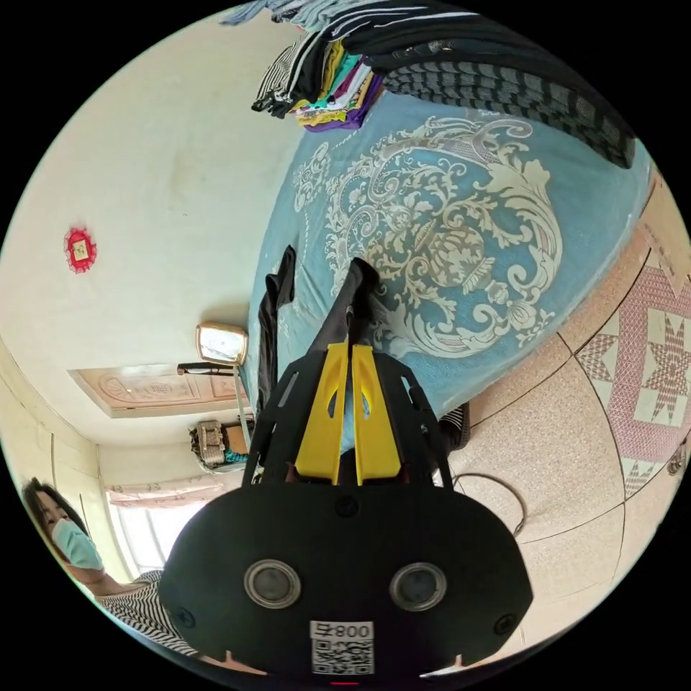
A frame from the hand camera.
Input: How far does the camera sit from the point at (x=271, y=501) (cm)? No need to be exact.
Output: It's about 5 cm away.
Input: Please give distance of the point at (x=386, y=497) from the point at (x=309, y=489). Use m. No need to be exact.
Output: That's roughly 0.02 m.
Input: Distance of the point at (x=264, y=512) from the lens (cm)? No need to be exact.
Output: Roughly 4 cm.
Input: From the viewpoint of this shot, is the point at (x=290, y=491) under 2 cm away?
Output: no
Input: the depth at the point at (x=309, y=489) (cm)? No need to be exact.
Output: The camera is 5 cm from the point at (x=309, y=489).
